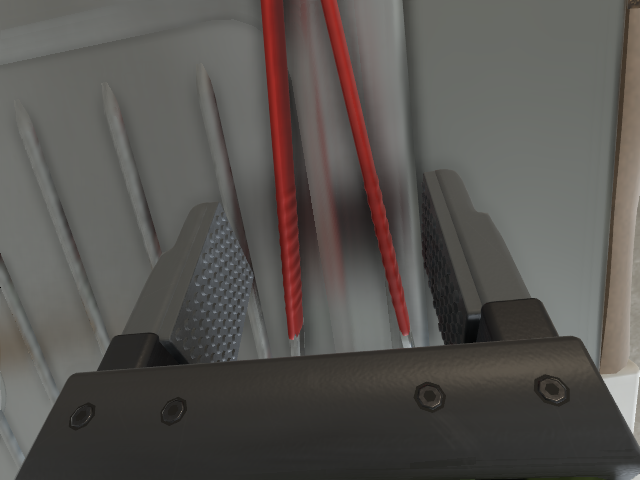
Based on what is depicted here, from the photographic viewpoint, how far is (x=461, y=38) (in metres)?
0.146

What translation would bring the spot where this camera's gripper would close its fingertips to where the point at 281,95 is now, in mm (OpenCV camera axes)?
(-16, -49, 4)

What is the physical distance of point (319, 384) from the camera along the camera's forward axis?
6.4 centimetres

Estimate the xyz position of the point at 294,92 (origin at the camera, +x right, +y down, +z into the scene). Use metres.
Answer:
(-0.011, -0.062, 0.158)

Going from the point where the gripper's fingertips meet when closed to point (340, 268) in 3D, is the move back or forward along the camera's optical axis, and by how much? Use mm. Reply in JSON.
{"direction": "forward", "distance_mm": 43}

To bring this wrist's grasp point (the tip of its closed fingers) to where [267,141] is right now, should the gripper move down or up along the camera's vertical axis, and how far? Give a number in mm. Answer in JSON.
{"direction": "up", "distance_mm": 40}

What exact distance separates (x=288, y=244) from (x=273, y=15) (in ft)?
0.264

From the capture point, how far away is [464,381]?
2.34 inches

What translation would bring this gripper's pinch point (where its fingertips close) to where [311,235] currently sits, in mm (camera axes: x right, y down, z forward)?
(-7, 1, 46)

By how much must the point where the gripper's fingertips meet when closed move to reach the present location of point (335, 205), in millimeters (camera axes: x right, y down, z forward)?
(4, -12, 34)

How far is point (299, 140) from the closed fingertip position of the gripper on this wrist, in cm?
5.3

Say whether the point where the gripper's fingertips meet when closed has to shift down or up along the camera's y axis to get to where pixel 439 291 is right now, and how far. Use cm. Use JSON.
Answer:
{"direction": "down", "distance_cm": 1.8}

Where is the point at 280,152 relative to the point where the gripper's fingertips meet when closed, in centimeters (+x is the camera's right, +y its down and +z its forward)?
(-1.7, -2.9, 0.7)

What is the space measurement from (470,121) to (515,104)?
0.70 inches

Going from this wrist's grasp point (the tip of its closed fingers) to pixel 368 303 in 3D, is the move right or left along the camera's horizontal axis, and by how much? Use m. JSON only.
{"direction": "right", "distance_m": 0.020}

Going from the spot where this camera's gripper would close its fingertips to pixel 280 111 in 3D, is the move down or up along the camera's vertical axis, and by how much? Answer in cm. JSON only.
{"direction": "up", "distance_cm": 4.3}

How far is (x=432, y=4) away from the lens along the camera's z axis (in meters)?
0.143

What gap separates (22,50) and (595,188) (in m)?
0.252

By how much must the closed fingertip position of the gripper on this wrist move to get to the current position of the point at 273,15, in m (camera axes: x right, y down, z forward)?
(-0.018, -0.072, -0.006)

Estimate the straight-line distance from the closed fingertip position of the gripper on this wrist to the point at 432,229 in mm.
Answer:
39
